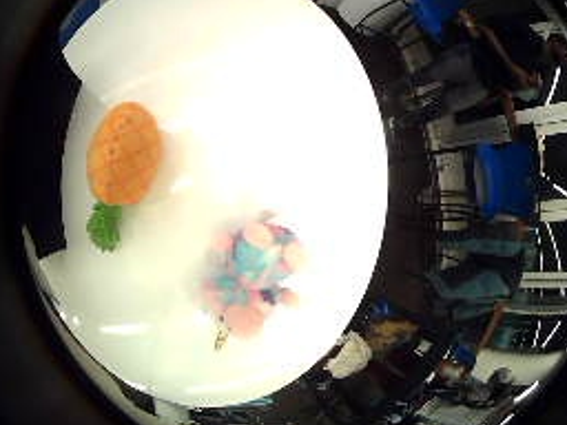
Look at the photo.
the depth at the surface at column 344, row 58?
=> Around 22.1 centimetres
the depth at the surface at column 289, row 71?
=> Around 20.2 centimetres
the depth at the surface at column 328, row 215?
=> Around 24.6 centimetres
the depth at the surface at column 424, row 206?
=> Around 137.6 centimetres
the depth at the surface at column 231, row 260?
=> Around 17.5 centimetres
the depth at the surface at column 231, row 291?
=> Around 16.6 centimetres
